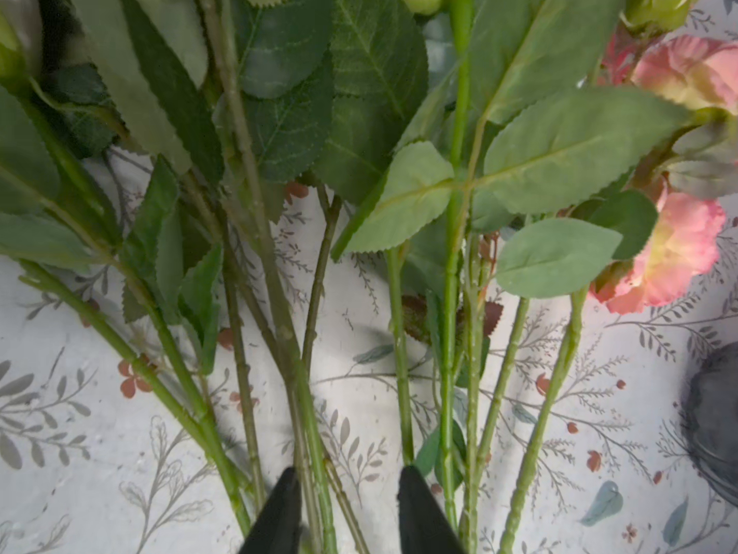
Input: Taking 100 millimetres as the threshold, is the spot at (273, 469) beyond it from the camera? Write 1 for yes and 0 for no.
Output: 1
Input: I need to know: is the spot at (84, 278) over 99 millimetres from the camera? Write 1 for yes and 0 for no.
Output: 1
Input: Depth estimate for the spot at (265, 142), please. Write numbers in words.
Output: one hundred nineteen millimetres
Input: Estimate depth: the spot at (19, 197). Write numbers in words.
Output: one hundred twelve millimetres
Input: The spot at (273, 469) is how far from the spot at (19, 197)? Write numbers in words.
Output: one hundred thirty-nine millimetres
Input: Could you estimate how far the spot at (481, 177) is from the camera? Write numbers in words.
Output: one hundred twenty-nine millimetres
